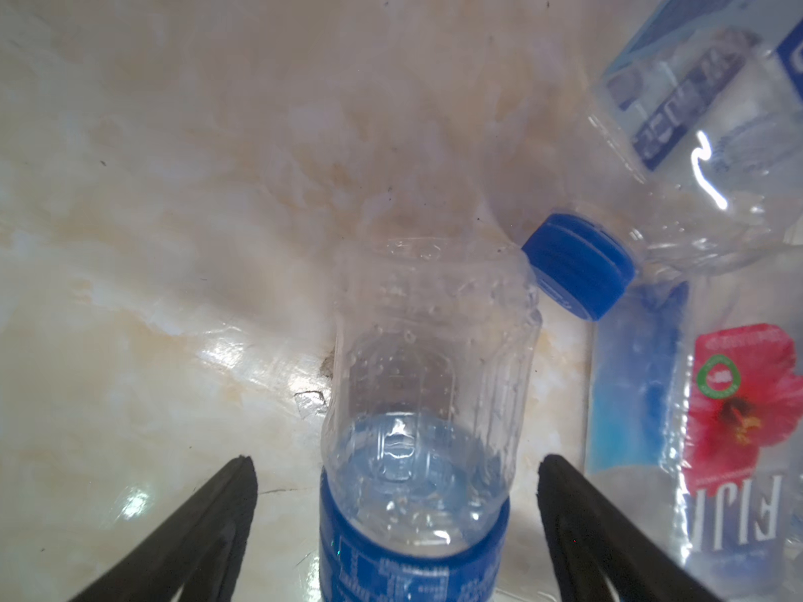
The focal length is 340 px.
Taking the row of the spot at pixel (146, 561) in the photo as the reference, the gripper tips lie above it.
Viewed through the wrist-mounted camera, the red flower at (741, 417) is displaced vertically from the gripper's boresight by 0.008 m up.
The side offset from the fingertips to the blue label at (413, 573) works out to 0.006 m right.
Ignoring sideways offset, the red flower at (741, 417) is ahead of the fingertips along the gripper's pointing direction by 0.012 m.
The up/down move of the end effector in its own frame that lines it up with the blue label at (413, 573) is 0.016 m down.
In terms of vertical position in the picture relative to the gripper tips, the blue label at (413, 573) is further down.
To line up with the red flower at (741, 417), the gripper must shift right.
